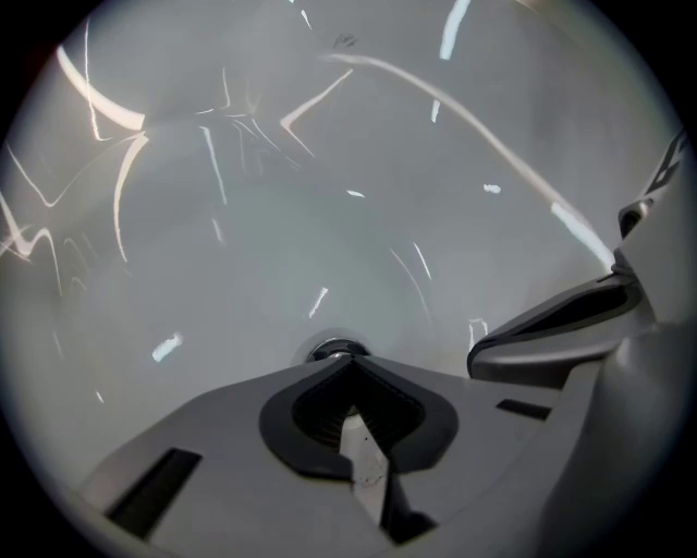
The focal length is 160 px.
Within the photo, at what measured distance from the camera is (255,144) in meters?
0.190

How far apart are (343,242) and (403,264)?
7.3cm

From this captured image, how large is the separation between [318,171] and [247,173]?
0.312 feet

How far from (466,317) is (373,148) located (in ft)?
0.798

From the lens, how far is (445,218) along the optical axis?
0.572 ft

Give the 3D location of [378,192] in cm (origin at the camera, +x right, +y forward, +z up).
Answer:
(3.6, 19.0, 10.6)

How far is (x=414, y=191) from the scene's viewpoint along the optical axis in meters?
0.183

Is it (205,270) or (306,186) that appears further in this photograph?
(306,186)

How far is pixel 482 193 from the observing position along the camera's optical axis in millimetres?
150

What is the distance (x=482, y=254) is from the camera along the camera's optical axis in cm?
15.9

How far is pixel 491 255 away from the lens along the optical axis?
15.3 centimetres

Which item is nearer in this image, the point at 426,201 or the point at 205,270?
the point at 205,270

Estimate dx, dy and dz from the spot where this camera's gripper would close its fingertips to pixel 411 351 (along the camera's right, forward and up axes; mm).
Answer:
(57, 49, -25)

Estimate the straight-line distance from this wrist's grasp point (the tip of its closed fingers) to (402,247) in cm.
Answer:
12.8

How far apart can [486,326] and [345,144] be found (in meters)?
0.298

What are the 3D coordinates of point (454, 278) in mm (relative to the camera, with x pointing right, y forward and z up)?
(122, 172, -1)

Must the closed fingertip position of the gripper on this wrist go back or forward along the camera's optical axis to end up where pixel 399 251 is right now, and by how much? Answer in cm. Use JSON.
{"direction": "forward", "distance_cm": 7.6}

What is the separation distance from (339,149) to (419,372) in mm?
268

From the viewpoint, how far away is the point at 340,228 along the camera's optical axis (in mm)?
181

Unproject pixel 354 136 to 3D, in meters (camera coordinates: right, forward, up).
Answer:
(0.007, 0.189, 0.197)

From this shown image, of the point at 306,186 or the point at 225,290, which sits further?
the point at 306,186

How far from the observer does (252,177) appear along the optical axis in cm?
17.5

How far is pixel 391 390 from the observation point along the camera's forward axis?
0.068 meters

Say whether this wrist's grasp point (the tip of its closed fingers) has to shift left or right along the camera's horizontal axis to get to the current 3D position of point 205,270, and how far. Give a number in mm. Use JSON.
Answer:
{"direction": "left", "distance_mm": 145}

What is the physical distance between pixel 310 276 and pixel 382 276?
0.077 meters
